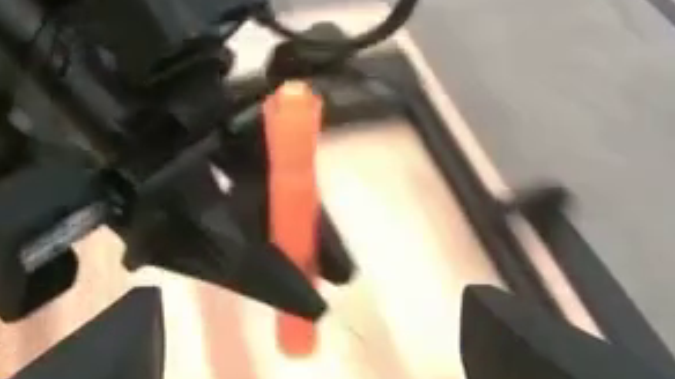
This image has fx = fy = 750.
Let me know the depth of the spot at (107, 160). Report lengths in cm. Answer: Its depth is about 28.0 centimeters.
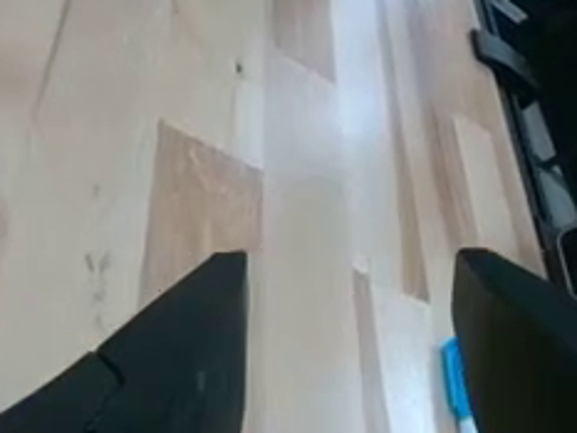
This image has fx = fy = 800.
Let me know the depth of the spot at (30, 258). Report lengths in cm. Answer: Its depth is about 22.3 centimeters.
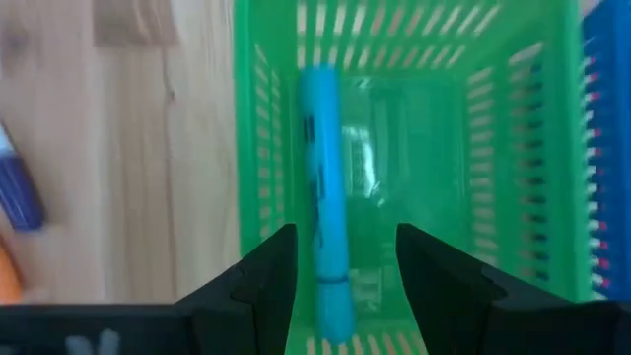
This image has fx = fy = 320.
Let me know the depth of the spot at (214, 86). Report lengths in cm. Answer: Its depth is about 15.5 centimeters.
